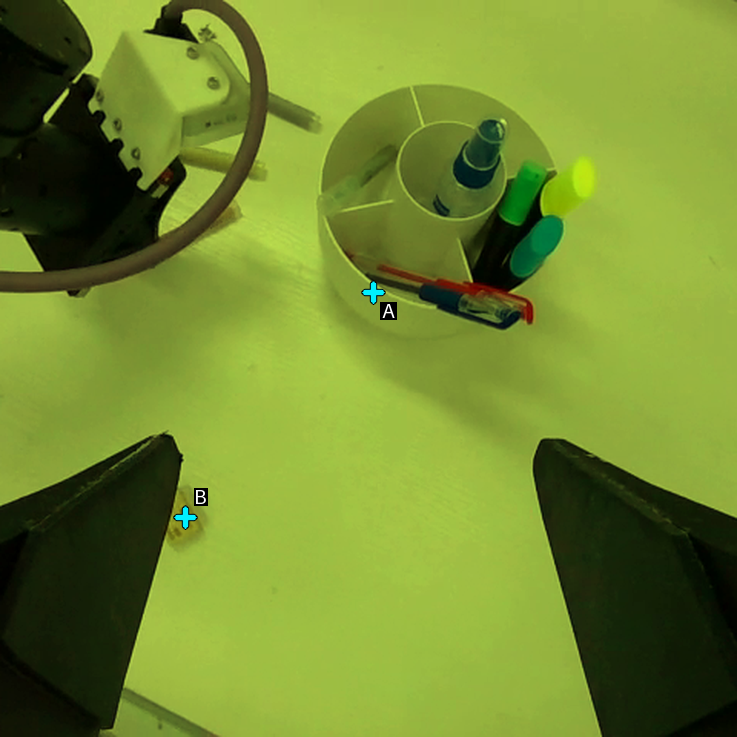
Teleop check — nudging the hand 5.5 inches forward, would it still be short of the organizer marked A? yep
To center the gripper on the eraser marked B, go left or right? Left, no doubt.
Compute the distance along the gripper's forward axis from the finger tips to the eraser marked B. That'd be 3.9 inches.
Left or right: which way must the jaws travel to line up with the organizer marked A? Looks like right.
